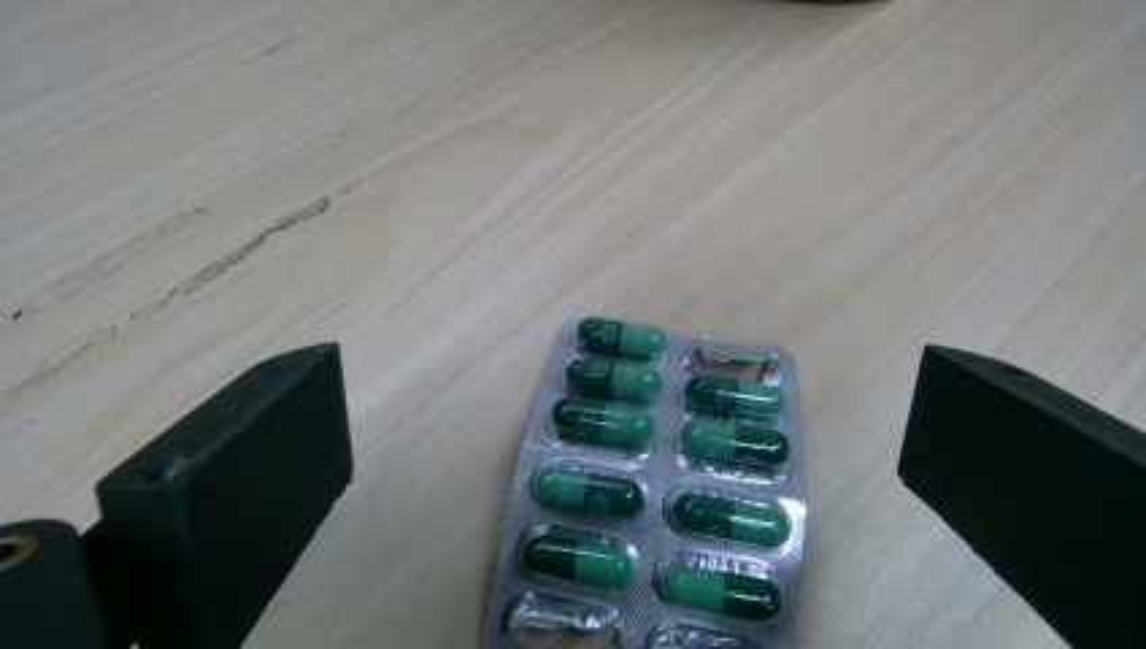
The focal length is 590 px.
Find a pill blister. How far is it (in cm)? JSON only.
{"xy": [650, 558], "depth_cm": 11.6}
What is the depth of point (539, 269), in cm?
16.2
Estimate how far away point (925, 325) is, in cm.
14.9
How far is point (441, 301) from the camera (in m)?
0.158
